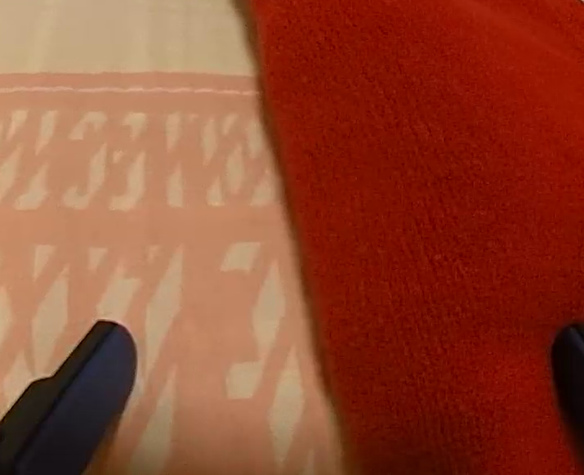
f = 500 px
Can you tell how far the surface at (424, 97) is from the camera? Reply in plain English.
Depth: 11.9 centimetres.
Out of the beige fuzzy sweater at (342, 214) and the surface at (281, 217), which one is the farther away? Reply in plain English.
This image doesn't seem to have a beige fuzzy sweater in it.
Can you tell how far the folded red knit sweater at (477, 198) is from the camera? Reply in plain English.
11.0 centimetres, roughly.
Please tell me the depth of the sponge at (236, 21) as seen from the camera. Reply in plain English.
The camera can't see the sponge from here.
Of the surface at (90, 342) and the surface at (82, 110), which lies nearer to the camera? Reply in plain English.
The surface at (90, 342) is closer.
